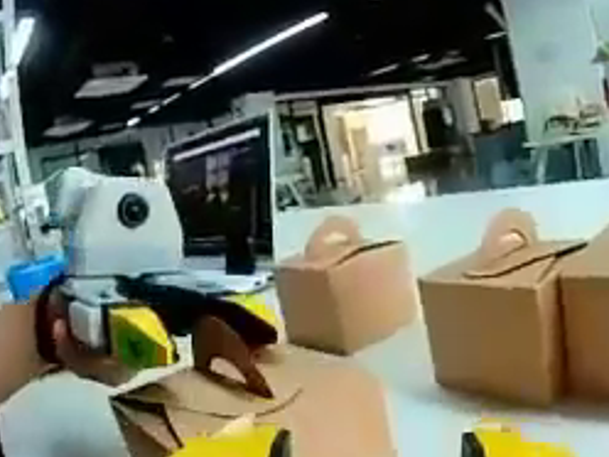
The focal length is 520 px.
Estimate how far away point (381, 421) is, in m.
0.22
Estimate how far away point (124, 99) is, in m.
5.22
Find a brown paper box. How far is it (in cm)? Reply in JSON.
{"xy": [345, 291], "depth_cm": 43.5}
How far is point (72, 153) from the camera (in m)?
5.14
